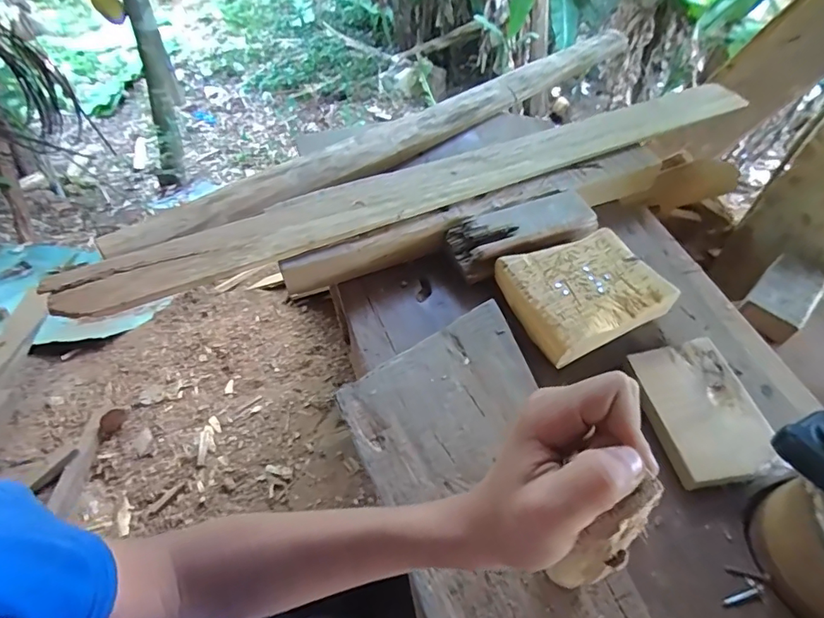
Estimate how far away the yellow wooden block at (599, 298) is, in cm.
45.3
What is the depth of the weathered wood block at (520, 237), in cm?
50.1
